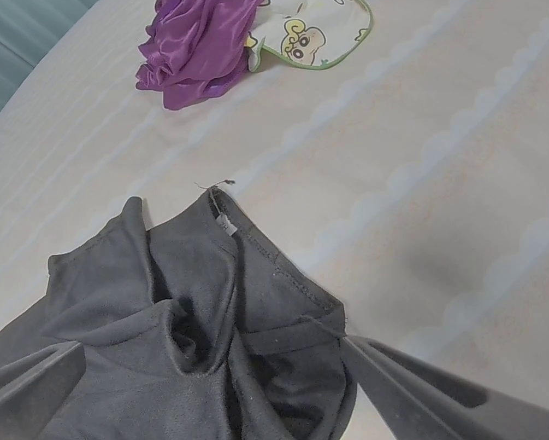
> Which one is more in the foreground, the spot at <73, 293> or the spot at <213, 288>?
The spot at <213, 288>
> 93mm — is the spot at <373, 288> closer than that to the camera? (Y/N)
N
> The spot at <373, 288> from the spot at <213, 288>, distance?
93mm
> How much more remote from the camera is the spot at <46, 270> than the spot at <179, 284>?
74mm
> Need depth of the spot at <182, 412> from the camera.
142mm
> I'd like to know the distance between the spot at <182, 412> and the spot at <179, 284>.
82mm
